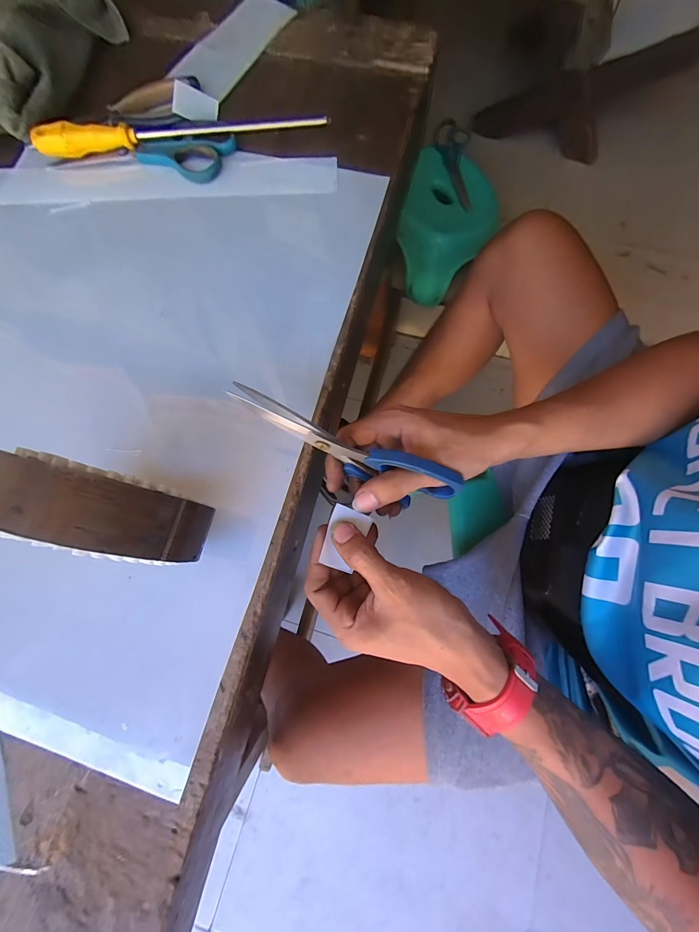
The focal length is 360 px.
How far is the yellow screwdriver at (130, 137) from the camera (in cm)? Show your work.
Opposite edges: (30, 131), (327, 126)
True span across the view ≈ 30.9 cm
Apparent span = √((327 − 30)² + (131 − 126)²) = 297 px
Depth = focal length × true span / apparent span = 360 × 30.9 / 297 = 37.5 cm
